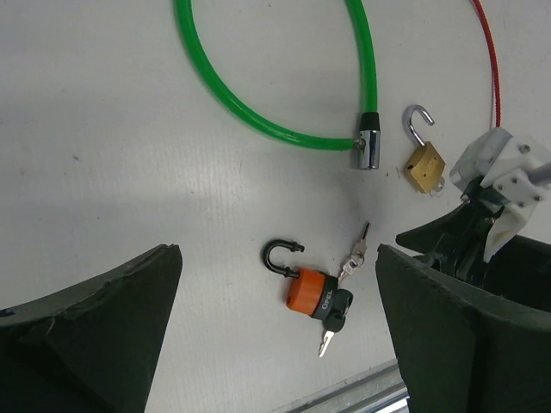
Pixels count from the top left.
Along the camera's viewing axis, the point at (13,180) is 23.2 centimetres out.
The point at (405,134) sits 38.6 centimetres from the camera.
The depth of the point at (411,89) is 38.2 centimetres.
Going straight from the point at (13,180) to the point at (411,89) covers 38.8 centimetres.
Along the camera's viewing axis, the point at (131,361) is 10.3 centimetres out.
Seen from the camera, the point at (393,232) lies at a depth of 39.5 centimetres.
